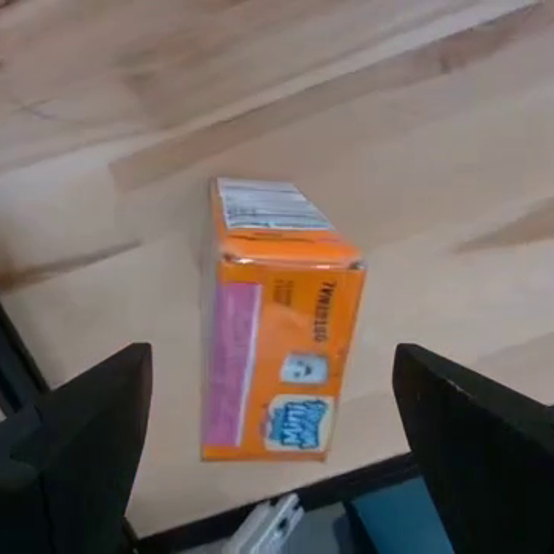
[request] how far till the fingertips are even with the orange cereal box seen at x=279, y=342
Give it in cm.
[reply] 3.4 centimetres or so.
